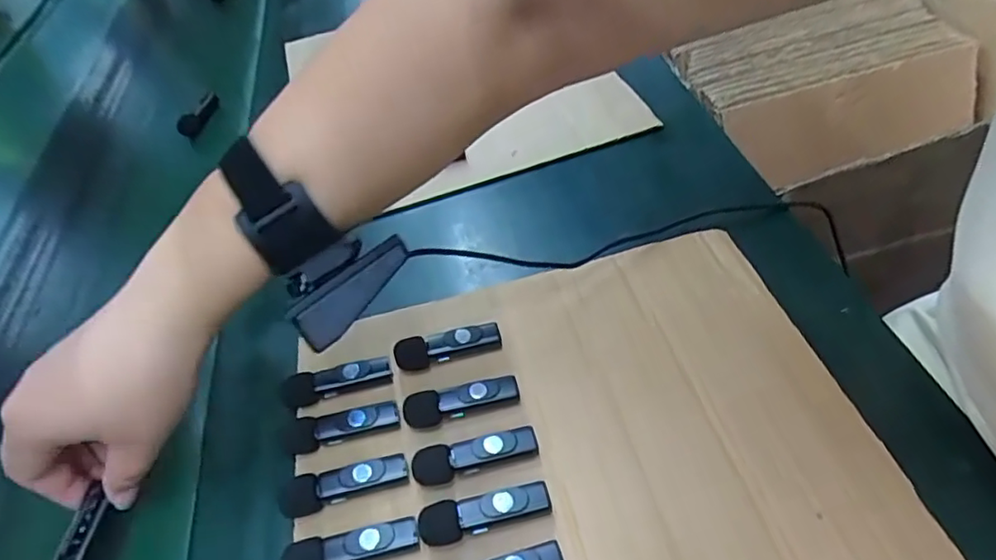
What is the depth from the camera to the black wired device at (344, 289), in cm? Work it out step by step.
Opposite edges: (297, 331), (407, 251)
True size parallel to the image plane: about 7.1 cm
Apparent size = sqrt((407 - 297)^2 + (331 - 251)^2) = 136 px
Focal length: about 590 px
Depth = focal length * true size / apparent size = 590 * 7.1 / 136 = 30.8 cm
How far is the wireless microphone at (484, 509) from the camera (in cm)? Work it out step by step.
Opposite edges: (417, 529), (548, 497)
True size parallel to the image plane: about 6.6 cm
Apparent size = sqrt((548 - 417)^2 + (529 - 497)^2) = 135 px
Depth = focal length * true size / apparent size = 590 * 6.6 / 135 = 28.8 cm
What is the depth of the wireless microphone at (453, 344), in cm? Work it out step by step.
Opposite edges: (394, 358), (501, 336)
True size parallel to the image plane: about 6.6 cm
Apparent size = sqrt((501 - 394)^2 + (358 - 336)^2) = 109 px
Depth = focal length * true size / apparent size = 590 * 6.6 / 109 = 35.7 cm
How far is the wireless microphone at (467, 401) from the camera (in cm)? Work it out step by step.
Opposite edges: (402, 414), (518, 385)
True size parallel to the image plane: about 6.7 cm
Apparent size = sqrt((518 - 402)^2 + (414 - 385)^2) = 120 px
Depth = focal length * true size / apparent size = 590 * 6.7 / 120 = 32.9 cm
